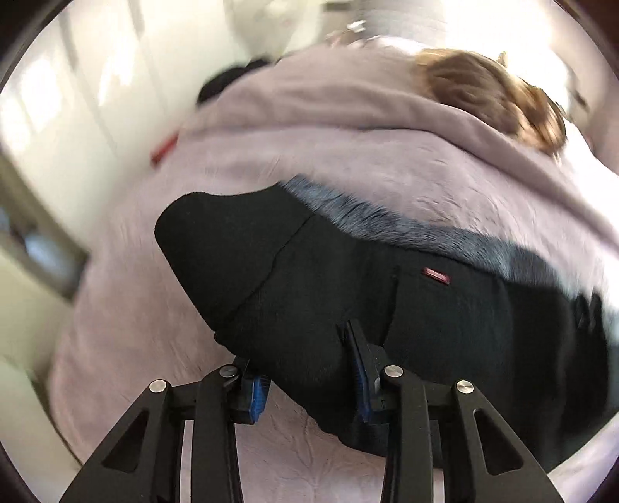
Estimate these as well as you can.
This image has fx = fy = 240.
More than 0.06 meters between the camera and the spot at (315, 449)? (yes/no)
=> Yes.
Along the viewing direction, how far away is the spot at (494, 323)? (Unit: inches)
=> 5.3 inches.
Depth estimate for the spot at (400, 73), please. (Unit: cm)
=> 38.8 centimeters.
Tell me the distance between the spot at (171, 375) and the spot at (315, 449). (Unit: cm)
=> 11.2 centimeters.
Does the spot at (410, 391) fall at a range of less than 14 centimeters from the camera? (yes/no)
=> Yes.
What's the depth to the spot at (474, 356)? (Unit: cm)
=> 12.4 centimeters.
